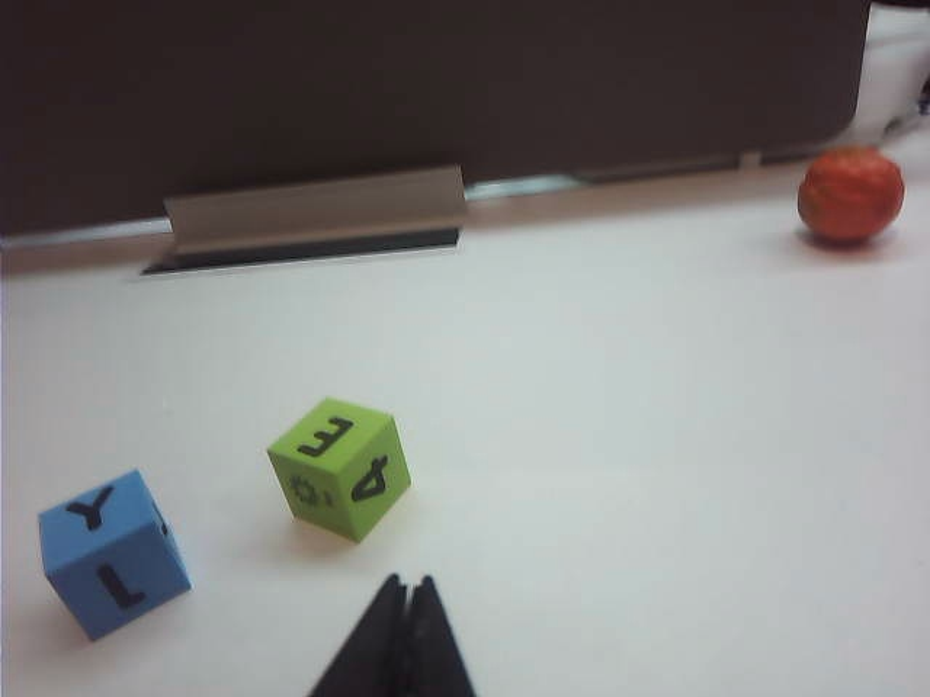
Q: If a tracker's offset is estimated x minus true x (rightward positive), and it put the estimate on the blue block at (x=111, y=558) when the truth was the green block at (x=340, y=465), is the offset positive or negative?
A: negative
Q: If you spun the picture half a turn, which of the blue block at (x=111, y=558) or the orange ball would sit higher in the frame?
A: the blue block
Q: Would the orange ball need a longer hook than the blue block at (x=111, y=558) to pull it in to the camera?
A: yes
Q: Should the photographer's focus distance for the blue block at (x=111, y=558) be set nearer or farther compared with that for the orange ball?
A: nearer
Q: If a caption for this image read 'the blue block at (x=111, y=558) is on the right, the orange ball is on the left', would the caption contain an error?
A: yes
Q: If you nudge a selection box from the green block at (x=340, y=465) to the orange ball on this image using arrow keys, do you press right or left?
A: right
